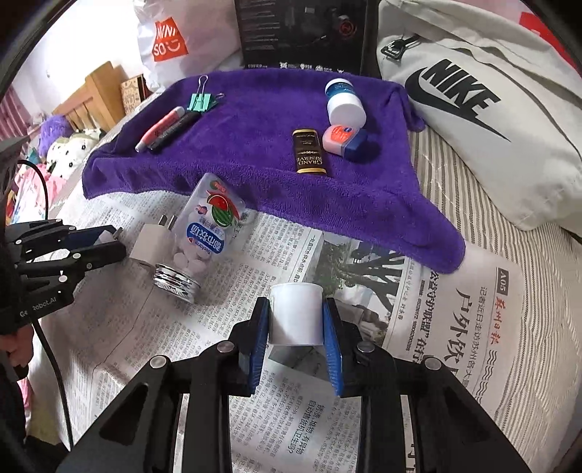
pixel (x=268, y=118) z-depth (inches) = 8.5
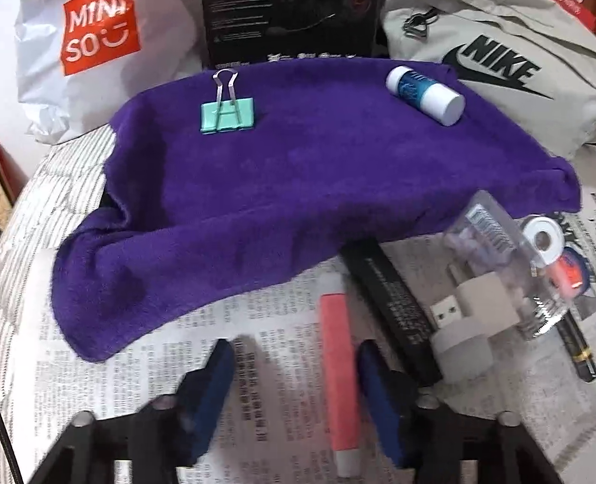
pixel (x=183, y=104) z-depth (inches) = 9.2
